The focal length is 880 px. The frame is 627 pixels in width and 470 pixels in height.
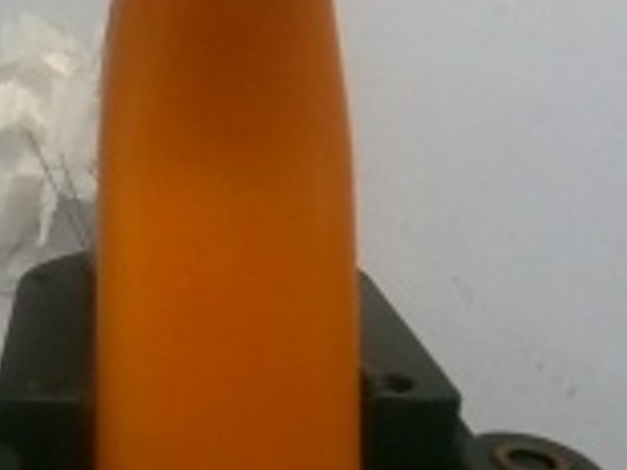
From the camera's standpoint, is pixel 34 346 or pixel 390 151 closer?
pixel 34 346

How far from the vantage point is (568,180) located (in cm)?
27.9

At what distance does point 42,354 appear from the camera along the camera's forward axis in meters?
0.080

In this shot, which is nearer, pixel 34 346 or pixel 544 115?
pixel 34 346

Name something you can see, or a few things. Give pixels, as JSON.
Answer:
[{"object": "orange brush handle", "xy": [228, 257]}]

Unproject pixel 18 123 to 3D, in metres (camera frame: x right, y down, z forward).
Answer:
(-0.084, -0.032, 0.243)

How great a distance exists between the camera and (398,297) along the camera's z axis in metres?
0.242

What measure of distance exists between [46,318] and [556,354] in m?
0.169

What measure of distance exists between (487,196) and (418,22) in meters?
0.095

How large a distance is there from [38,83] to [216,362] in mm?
207

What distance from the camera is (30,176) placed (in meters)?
0.235

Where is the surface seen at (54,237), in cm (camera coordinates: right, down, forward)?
(-7.6, 0.0, 25.2)

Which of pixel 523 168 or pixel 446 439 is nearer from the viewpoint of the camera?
pixel 446 439

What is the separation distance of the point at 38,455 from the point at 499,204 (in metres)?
0.214

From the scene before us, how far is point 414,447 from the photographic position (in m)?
0.078

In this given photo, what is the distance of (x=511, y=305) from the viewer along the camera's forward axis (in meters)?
0.242

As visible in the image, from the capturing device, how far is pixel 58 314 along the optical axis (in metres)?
0.089

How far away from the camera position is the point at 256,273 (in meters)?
0.070
